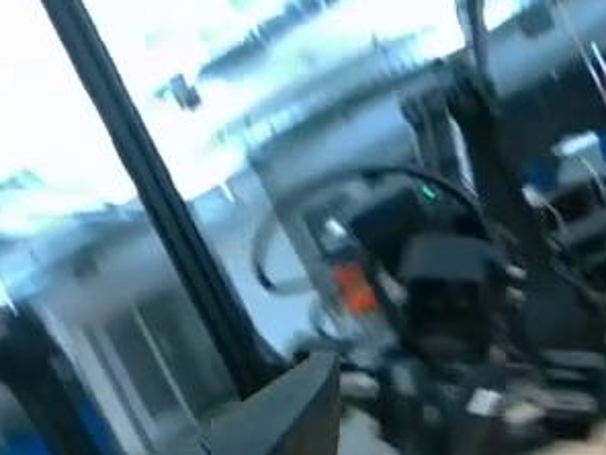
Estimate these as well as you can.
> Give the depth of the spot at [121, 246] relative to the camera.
Around 4.25 m.
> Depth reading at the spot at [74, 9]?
Around 0.84 m.
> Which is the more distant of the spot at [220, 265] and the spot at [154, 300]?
The spot at [154, 300].
